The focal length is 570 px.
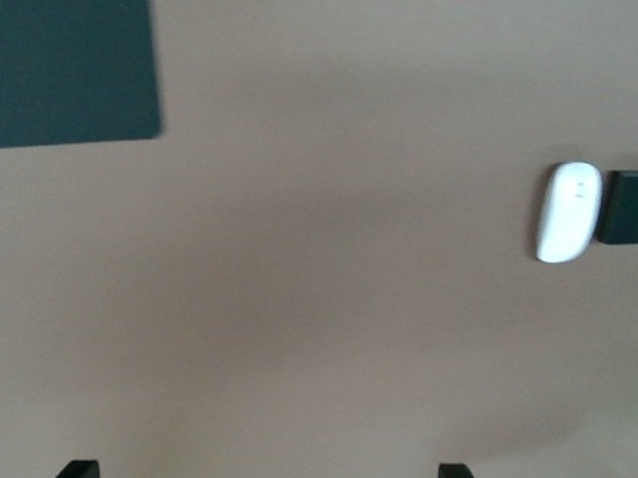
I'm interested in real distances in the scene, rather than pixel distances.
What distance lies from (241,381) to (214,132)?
257 millimetres

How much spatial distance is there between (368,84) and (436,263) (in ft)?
0.667

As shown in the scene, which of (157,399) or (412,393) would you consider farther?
(412,393)

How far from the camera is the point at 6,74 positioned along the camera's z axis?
1.440 ft

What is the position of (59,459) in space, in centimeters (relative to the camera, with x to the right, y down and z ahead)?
(-26.0, 22.1, 55.2)

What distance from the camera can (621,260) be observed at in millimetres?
698

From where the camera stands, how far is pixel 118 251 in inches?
19.99

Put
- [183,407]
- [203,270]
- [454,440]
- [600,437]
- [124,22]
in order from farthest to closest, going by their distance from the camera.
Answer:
[600,437] > [454,440] > [183,407] > [203,270] > [124,22]

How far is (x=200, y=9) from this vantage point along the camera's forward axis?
18.46 inches

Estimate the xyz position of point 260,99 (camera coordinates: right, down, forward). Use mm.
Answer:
(-51, -121, 506)

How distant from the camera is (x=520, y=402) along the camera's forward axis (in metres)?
0.724

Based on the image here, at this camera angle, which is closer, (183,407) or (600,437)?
(183,407)

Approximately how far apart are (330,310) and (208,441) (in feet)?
0.635

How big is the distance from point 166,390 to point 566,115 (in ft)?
1.639

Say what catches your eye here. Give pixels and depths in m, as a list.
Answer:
- mouse (567, 211): 0.622 m
- phone (632, 205): 0.651 m

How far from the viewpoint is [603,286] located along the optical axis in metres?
0.704

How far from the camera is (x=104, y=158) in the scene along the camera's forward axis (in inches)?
18.91

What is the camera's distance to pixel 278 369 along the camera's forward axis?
0.598m
